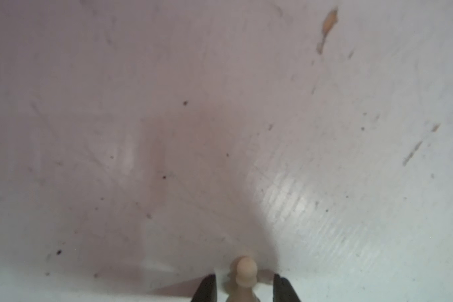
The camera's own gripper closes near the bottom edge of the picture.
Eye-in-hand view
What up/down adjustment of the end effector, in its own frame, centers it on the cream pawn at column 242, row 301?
0.5 cm down

